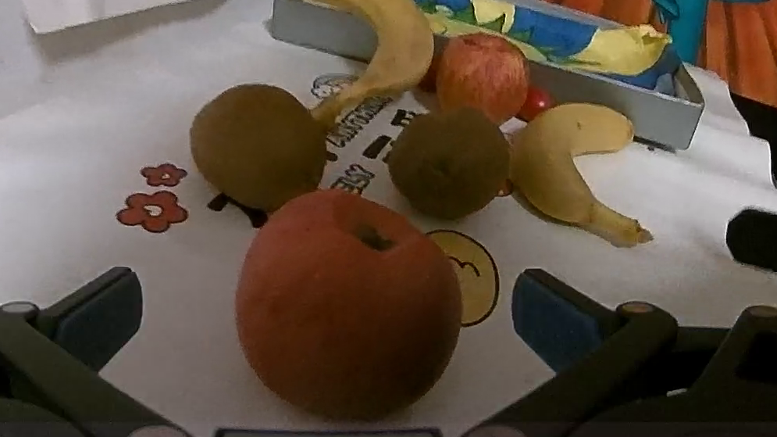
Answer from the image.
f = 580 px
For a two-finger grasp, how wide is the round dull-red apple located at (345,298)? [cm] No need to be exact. 7 cm.
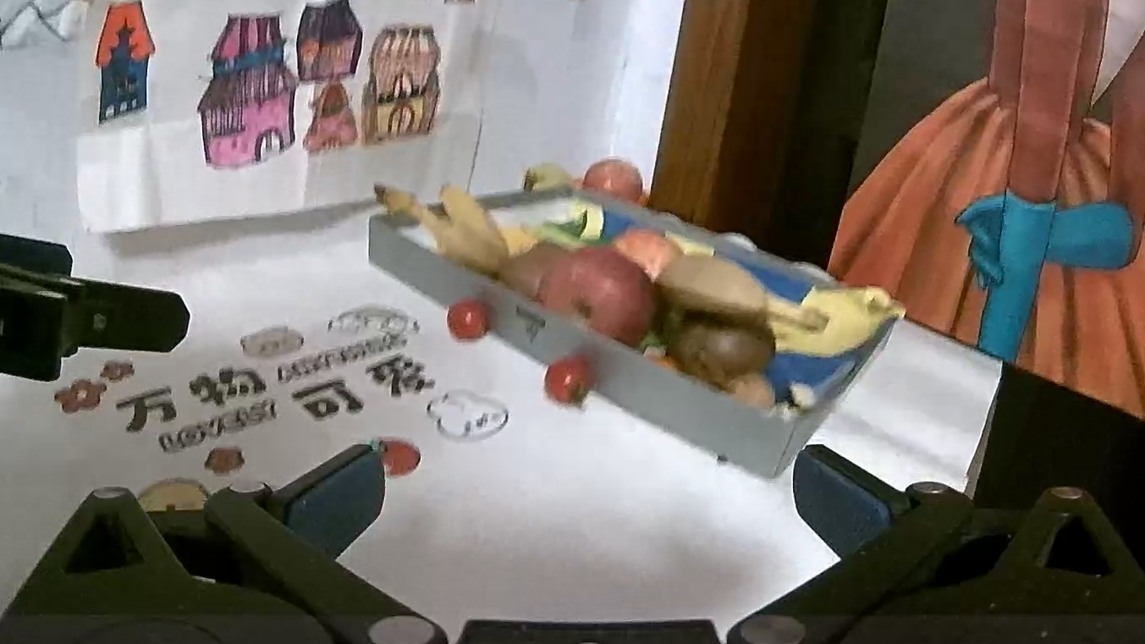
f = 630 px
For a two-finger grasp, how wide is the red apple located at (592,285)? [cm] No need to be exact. 5 cm.
